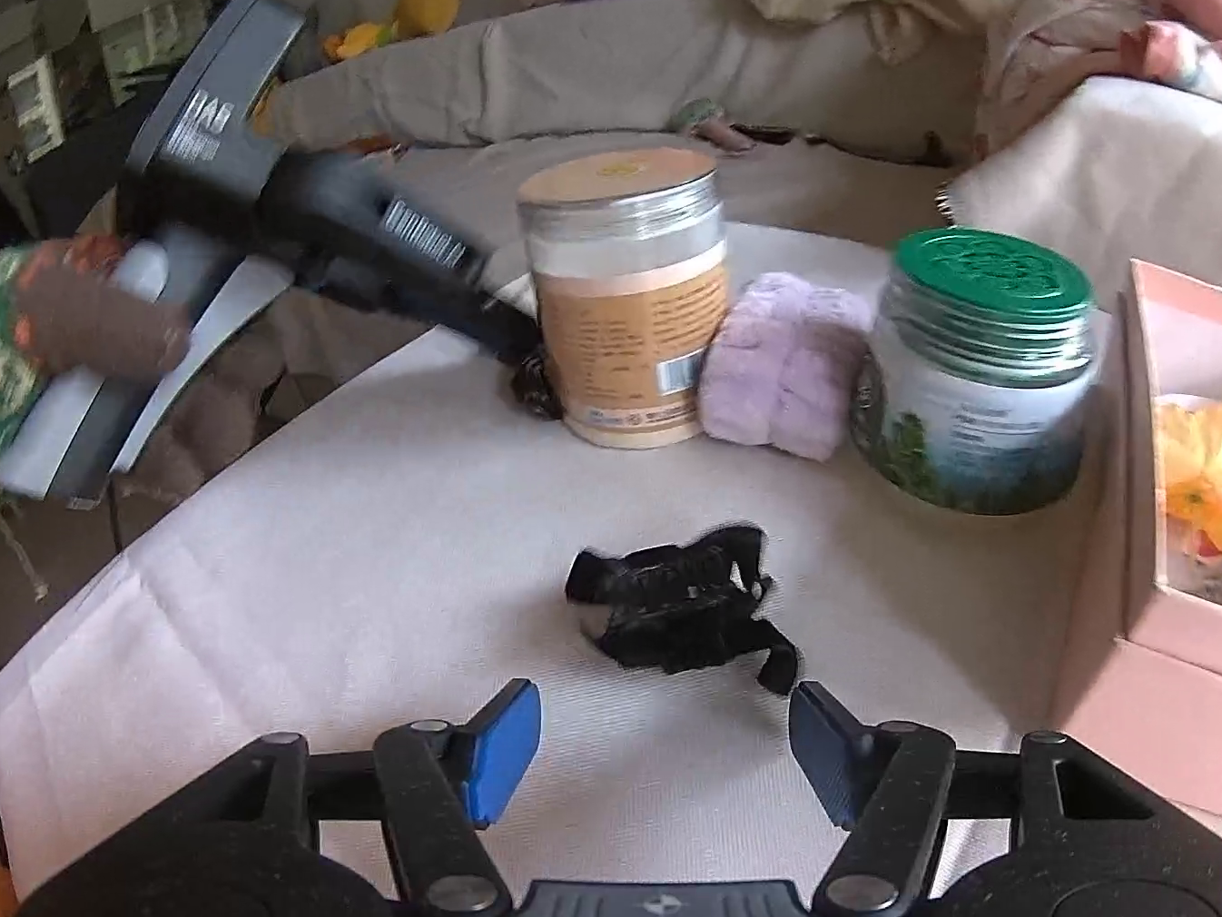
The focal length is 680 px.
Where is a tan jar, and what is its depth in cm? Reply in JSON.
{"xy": [631, 302], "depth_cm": 21.8}
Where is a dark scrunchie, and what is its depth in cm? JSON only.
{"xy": [534, 383], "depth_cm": 27.4}
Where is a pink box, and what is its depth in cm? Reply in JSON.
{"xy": [1197, 701], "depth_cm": 11.3}
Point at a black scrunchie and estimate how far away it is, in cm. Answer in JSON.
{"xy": [680, 611], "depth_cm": 17.9}
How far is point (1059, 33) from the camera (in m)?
0.401
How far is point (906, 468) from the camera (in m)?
0.205
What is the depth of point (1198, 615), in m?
0.103
